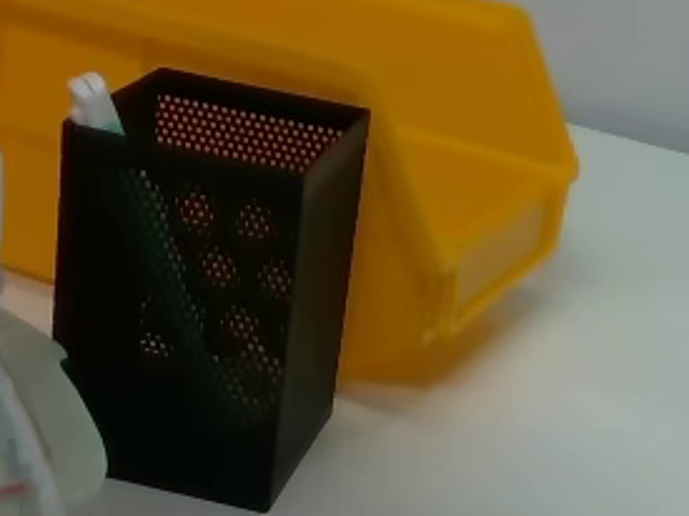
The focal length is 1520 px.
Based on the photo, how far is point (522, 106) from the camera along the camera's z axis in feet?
2.00

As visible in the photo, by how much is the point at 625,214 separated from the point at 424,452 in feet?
0.97

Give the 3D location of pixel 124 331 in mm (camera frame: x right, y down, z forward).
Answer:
(-64, 21, 452)

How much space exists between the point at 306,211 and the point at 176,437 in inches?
3.26

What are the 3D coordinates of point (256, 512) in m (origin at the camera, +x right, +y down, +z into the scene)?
(-0.026, 0.076, 0.461)

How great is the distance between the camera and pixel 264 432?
17.80 inches

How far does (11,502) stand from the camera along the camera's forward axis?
8.11 inches

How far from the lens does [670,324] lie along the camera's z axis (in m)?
0.63

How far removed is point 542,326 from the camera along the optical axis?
618 millimetres

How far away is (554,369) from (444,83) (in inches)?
5.02

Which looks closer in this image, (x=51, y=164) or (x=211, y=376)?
(x=211, y=376)

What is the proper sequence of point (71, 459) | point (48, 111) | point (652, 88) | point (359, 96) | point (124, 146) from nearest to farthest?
1. point (71, 459)
2. point (124, 146)
3. point (359, 96)
4. point (48, 111)
5. point (652, 88)

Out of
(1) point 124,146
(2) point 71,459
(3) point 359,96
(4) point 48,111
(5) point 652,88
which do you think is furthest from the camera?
(5) point 652,88

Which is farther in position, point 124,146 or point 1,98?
point 1,98

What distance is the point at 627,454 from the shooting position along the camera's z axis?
521 millimetres

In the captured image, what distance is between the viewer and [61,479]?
36.6 centimetres

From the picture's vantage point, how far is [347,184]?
1.533ft

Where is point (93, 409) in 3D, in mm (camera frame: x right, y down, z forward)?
(-74, 45, 465)

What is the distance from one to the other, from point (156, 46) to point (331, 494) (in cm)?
16.6

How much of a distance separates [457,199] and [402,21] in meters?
0.08

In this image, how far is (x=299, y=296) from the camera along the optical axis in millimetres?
442

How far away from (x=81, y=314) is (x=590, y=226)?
13.67 inches

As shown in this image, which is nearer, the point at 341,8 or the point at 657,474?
the point at 657,474
